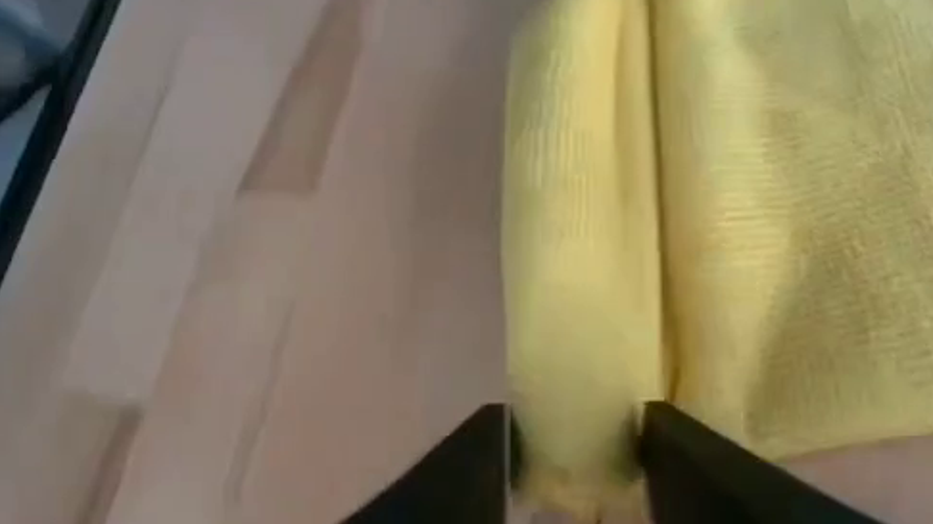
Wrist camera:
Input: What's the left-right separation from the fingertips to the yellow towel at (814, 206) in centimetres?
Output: right 4.6
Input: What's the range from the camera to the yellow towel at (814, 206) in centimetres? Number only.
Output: 12.0
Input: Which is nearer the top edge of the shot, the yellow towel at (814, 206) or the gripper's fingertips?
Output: the yellow towel at (814, 206)
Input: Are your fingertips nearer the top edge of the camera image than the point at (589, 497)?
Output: yes
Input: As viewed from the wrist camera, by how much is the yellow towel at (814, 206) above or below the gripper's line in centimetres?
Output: up 3.5
